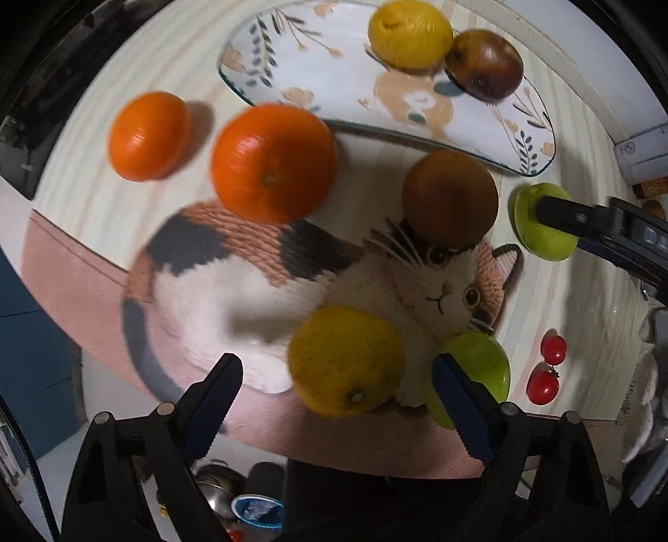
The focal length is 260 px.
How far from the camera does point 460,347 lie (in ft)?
0.41

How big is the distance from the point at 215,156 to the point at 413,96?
0.15 meters

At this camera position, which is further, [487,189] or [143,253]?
[143,253]

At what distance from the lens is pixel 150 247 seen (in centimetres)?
14.1

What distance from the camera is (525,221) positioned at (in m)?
0.14

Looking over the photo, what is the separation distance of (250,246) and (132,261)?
0.09 metres

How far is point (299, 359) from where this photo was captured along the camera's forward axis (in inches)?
4.28

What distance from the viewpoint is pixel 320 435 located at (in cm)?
15.4

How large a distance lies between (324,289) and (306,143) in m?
0.08

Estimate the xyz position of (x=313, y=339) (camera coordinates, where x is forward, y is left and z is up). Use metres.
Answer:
(0.109, 0.010, -0.024)

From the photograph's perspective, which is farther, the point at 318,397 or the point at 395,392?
the point at 395,392

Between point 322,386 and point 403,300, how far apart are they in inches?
3.15

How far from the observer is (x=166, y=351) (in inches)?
5.64

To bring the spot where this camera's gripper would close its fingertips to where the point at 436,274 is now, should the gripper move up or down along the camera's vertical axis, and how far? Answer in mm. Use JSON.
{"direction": "up", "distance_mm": 41}

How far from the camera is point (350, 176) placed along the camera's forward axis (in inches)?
5.95

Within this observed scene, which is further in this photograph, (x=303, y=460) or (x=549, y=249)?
(x=303, y=460)

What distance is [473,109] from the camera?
15.0 cm

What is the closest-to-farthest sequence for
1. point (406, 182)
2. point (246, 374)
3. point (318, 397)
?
point (318, 397) < point (406, 182) < point (246, 374)

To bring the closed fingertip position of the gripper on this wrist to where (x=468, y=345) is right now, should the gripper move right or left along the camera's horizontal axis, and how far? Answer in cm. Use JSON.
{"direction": "right", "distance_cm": 7.3}

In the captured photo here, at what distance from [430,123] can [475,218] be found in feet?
0.28

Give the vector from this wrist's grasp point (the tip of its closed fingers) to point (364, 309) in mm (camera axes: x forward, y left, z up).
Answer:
(23, -17, 19)

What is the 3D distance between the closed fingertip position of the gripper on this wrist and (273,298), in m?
0.05

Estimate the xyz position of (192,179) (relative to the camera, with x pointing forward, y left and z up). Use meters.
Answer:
(0.142, 0.096, 0.069)

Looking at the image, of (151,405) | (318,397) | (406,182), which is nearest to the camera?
(318,397)

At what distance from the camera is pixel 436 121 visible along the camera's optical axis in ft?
0.48

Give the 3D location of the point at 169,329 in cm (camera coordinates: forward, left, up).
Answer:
(14.3, 11.1, -3.1)

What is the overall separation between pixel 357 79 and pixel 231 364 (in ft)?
0.64
